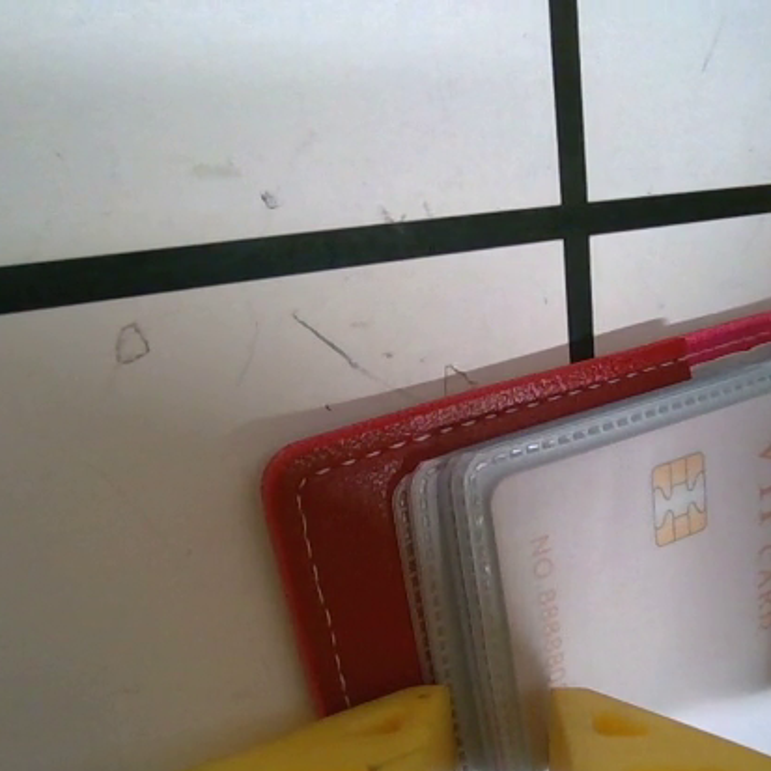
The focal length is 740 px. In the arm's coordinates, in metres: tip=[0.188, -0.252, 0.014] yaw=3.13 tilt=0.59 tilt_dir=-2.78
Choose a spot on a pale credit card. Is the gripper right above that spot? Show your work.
Pale credit card: at (659, 560)
Where the gripper would land: (498, 721)
Error right in the picture ≈ 0.022 m
Error up in the picture ≈ 0.019 m
Picture right, in the arm's axes = (cos(yaw), sin(yaw)) = (cos(3.13), sin(3.13)) = (-1.000, 0.012)
Picture up, in the arm's axes = (-sin(yaw), cos(yaw)) = (-0.012, -1.000)
Move = error right × picture right + error up × picture up = 0.022 × (-1.000, 0.012) + 0.019 × (-0.012, -1.000) = (-0.022, -0.019) m
New position = tip + move = (0.188, -0.252) + (-0.022, -0.019) = (0.166, -0.271) m
Distance to move = √((-0.022)² + (-0.019)²) = 0.029 m
Lined up (within 0.02 m)? 0.029 ≥ 0.02, so no
